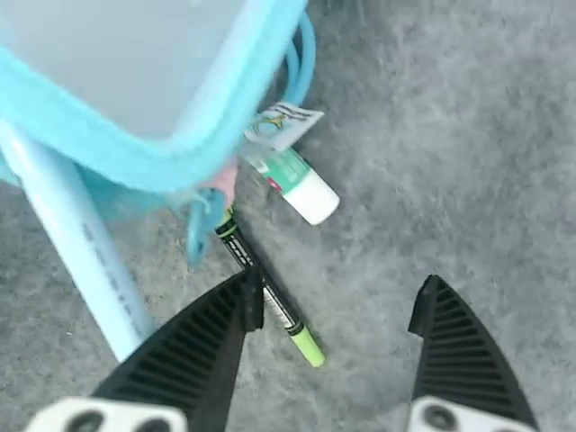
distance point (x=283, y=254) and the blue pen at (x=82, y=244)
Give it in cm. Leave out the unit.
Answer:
13.2
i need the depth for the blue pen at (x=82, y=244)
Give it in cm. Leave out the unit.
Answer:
9.6
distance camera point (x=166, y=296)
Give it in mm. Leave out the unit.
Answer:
221
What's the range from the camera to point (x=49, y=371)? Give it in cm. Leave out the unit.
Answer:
22.8
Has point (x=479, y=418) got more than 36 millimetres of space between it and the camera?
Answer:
yes
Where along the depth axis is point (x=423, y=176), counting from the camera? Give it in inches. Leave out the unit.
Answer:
8.5
